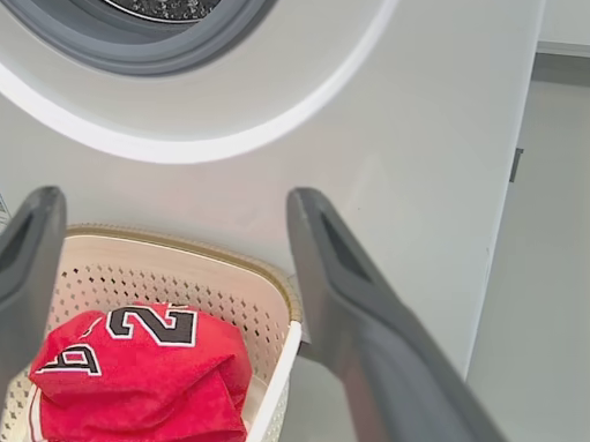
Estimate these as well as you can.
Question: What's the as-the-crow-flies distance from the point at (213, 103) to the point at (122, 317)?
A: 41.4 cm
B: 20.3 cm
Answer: B

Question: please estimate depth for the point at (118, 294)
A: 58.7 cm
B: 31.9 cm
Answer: A

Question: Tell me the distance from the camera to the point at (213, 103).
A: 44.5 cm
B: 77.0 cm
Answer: A

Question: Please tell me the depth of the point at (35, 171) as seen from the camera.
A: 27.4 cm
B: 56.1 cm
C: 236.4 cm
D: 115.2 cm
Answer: B

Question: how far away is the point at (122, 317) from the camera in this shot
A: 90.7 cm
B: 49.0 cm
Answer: B

